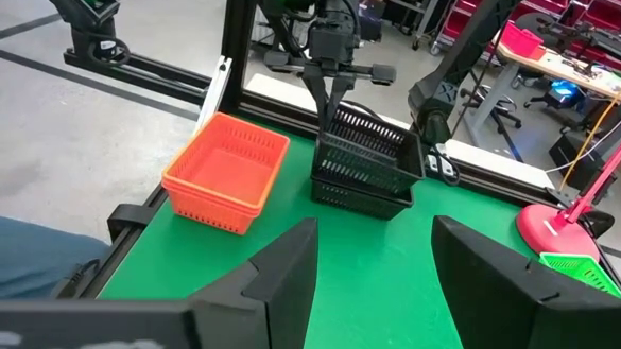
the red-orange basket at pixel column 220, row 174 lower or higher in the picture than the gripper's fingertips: Higher
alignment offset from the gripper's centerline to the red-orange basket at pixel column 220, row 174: Left by 17.8 cm, down by 11.6 cm
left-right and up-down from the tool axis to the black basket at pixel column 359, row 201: Right by 1.5 cm, down by 15.7 cm
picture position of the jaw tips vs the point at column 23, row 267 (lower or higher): Higher
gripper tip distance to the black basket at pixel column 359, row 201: 38.6 cm
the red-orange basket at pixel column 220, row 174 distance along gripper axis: 35.0 cm
